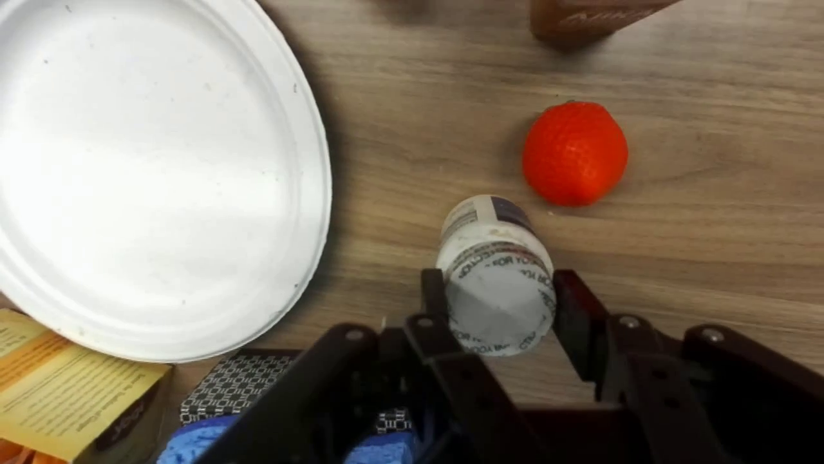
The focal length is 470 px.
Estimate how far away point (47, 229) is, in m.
0.268
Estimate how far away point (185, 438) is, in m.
0.209
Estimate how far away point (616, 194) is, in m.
0.234
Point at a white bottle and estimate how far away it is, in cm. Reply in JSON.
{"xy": [495, 254], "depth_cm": 16.0}
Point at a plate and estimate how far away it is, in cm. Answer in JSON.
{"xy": [149, 180], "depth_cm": 25.6}
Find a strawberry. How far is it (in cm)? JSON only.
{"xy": [575, 154], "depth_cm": 18.9}
